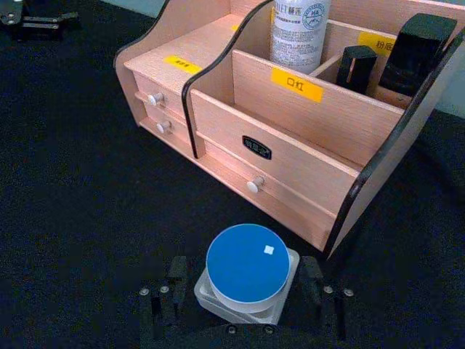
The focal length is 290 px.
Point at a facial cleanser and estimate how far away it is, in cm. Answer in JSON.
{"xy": [298, 30], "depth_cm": 22.6}
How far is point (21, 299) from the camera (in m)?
0.23
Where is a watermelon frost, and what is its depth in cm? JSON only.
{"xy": [247, 265], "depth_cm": 17.5}
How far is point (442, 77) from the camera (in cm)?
20.1
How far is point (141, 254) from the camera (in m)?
0.25
